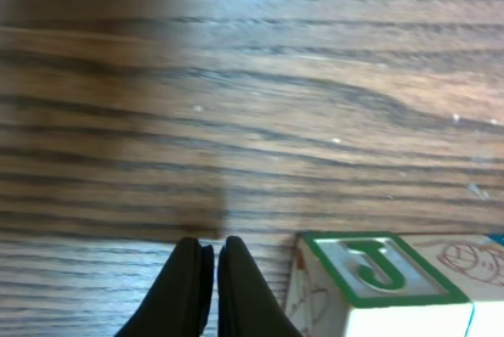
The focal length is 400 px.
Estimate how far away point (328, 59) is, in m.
0.097
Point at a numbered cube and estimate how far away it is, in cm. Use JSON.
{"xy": [368, 290], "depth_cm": 8.7}
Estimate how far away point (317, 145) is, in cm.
10.3
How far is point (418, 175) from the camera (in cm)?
11.1
